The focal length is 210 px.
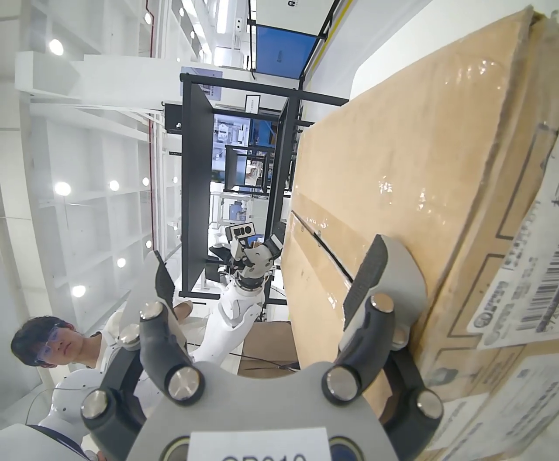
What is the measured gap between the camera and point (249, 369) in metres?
0.751

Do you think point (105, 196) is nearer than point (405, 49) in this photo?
No

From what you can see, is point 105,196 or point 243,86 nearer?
point 243,86

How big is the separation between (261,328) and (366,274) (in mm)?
830

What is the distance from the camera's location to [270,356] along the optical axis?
2.576ft

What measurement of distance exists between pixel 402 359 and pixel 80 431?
655 millimetres

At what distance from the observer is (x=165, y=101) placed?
3.498 metres

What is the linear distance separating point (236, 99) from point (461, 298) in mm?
3939

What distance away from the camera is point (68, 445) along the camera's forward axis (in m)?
0.355

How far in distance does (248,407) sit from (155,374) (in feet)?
0.097

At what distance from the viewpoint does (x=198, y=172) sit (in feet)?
2.738

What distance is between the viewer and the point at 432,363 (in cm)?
7.9

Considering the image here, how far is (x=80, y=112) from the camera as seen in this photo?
379.2 cm

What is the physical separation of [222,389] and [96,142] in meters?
5.873

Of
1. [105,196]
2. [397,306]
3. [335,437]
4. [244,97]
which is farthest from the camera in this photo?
[105,196]

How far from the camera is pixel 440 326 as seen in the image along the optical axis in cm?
7.4

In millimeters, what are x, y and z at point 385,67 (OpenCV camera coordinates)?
(224, -316, 383)

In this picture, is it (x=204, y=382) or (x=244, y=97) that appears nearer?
(x=204, y=382)

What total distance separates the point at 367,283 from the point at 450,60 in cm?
9.6

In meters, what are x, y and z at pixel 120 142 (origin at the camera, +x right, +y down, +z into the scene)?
(-3.509, -2.078, 4.846)

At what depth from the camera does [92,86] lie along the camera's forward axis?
3.403 m

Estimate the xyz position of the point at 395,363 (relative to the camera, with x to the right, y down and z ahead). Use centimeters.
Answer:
(4.8, 5.1, 7.9)

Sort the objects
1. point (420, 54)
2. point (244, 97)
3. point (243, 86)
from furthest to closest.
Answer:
1. point (244, 97)
2. point (243, 86)
3. point (420, 54)
